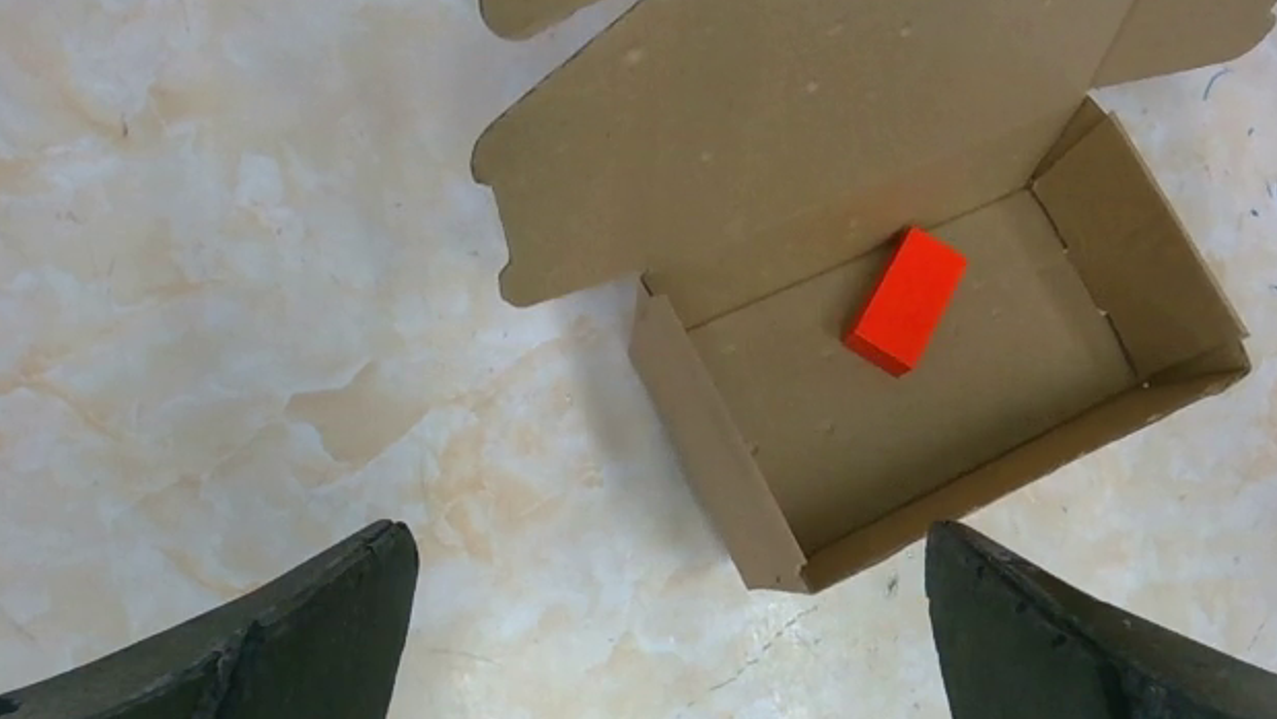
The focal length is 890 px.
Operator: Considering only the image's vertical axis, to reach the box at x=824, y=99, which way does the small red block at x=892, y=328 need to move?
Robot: up
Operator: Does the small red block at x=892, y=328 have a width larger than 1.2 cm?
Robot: Yes
